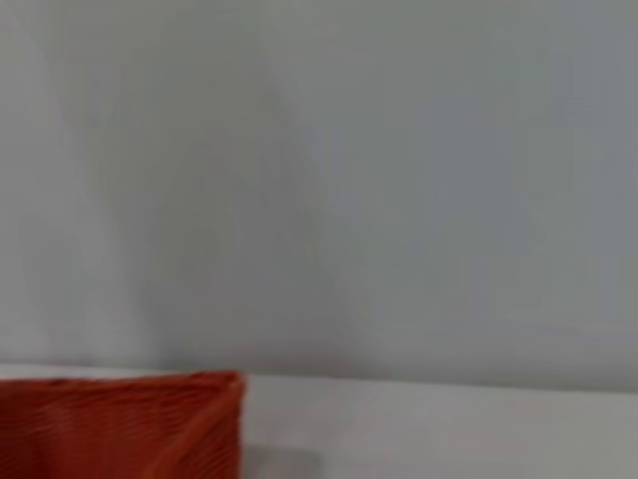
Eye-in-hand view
How far does the camera sit from the point at (391,295)? [mm] -> ~588 millimetres
What's the straight distance from the point at (40,50) over to the orange basket at (151,430)? [mm] -> ~401 millimetres
Could you figure out which of the orange basket at (151,430) and the point at (40,50) is farther away? -> the point at (40,50)
What is the depth value of the point at (396,349)? [mm] -> ~606 millimetres
Compare the point at (413,150) with the point at (28,293): which one is closer to the camera? -> the point at (413,150)
Tell which is farther away: the point at (126,141) or the point at (159,383). -> the point at (126,141)
